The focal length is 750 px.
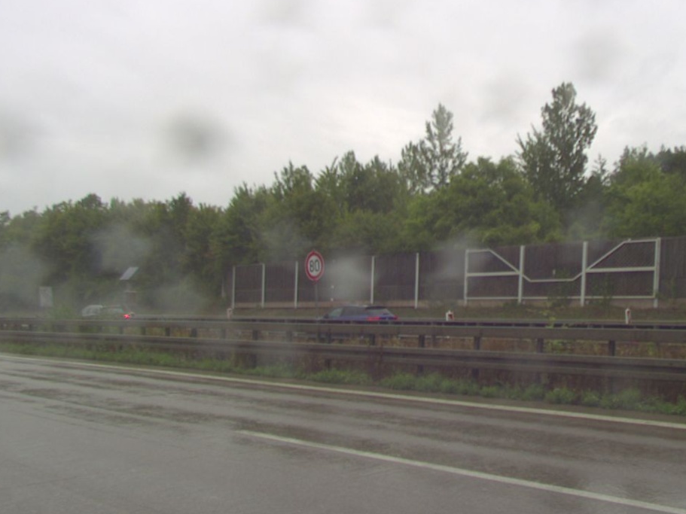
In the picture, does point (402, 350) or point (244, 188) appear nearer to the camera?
point (402, 350)

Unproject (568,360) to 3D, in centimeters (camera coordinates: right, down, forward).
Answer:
(351, 155, 1132)

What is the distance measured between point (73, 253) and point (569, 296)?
5911 centimetres

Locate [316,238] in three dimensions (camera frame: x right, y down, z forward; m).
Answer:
(-1.85, -1.28, 55.75)

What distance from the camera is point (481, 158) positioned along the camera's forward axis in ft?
164

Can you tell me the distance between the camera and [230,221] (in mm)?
64623

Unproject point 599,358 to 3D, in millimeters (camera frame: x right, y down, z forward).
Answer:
(3867, 1481, 10958)

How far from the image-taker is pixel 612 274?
123ft

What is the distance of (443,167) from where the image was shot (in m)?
69.5

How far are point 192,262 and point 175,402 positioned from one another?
60.8 metres

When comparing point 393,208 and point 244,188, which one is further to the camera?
point 393,208

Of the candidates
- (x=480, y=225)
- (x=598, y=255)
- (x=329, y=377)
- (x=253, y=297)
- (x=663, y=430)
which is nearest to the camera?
(x=663, y=430)

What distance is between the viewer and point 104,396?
13.0 metres

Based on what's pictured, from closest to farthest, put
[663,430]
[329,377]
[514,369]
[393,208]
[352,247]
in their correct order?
1. [663,430]
2. [514,369]
3. [329,377]
4. [352,247]
5. [393,208]

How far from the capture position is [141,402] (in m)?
12.3

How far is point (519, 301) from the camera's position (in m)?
41.4

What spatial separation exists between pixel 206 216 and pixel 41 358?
46.4m

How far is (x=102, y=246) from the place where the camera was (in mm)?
81321

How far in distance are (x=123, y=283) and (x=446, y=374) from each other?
64.6 metres

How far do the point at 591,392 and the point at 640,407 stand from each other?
837 mm

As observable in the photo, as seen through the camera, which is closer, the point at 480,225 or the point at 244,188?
the point at 480,225

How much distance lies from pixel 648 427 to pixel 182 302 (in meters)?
60.5

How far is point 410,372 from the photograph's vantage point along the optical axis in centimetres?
1460
